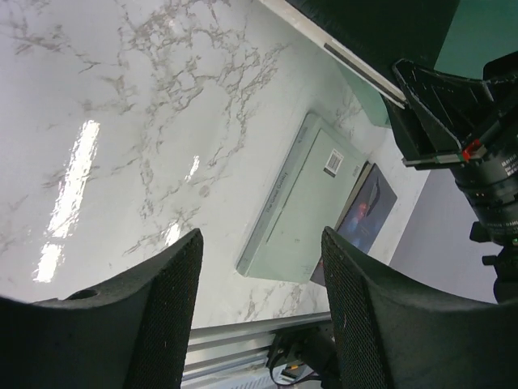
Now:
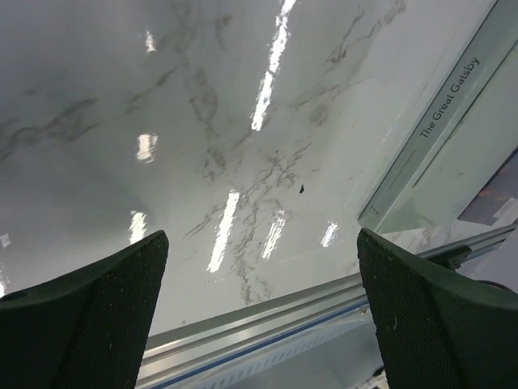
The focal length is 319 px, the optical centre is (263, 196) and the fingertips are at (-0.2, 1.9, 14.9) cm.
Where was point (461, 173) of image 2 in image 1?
[297, 239]
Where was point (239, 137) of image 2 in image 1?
[161, 196]
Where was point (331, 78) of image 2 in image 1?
[209, 173]
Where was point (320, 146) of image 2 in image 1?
[206, 209]
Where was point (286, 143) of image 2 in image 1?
[186, 204]
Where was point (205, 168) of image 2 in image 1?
[142, 210]
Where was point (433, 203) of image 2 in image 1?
[285, 259]
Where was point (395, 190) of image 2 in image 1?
[255, 244]
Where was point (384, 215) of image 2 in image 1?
[250, 262]
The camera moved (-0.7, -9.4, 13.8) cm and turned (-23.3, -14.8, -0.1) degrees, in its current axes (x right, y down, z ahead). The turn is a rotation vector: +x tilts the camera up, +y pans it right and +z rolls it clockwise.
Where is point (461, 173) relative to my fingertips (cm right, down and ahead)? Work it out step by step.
Match in image 1: (297, 239)
Lens distortion: small
Without the rotation = (297, 239) rotated by (23.3, 14.8, 0.1) degrees = (388, 105)
Parallax in x = 388 - 461 = -73 px
Pixels from centre = 388 - 263 = 125 px
Depth = (focal length · move right - pixels from centre · move ahead) / parallax = (319 · (-0.7) - 125 · 13.8) / (-73) = (-223.3 - 1725) / (-73) = -1948.3 / (-73) = 26.7 cm
Right of the camera ≈ 16.8 cm
Down from the camera ≈ -1.9 cm
Offset = (right, down, depth) - fingertips = (16.8, -1.9, 26.7) - (-0.2, 1.9, 14.9) = (17.0, -3.8, 11.8) cm
Between the fingers? no
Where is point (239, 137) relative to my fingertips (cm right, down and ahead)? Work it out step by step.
Match in image 1: (161, 196)
Lens distortion: small
Without the rotation = (161, 196) rotated by (23.3, 14.8, 0.1) degrees = (243, 61)
Parallax in y = 61 - 137 = -76 px
Pixels from centre = 61 - 196 = -135 px
Depth = (focal length · move down - pixels from centre · move ahead) / parallax = (319 · (-9.4) - (-135) · 13.8) / (-76) = (-2998.6 - (-1863)) / (-76) = -1135.6 / (-76) = 14.9 cm
Right of the camera = (x - centre x) · depth / focal length = (239 - 263) · 14.9 / 319 = -1.1 cm
Down from the camera = (y - centre y) · depth / focal length = (137 - 196) · 14.9 / 319 = -2.8 cm
Offset = (right, down, depth) - fingertips = (-1.1, -2.8, 14.9) - (-0.2, 1.9, 14.9) = (-0.9, -4.7, 0.0) cm
Between the fingers? no
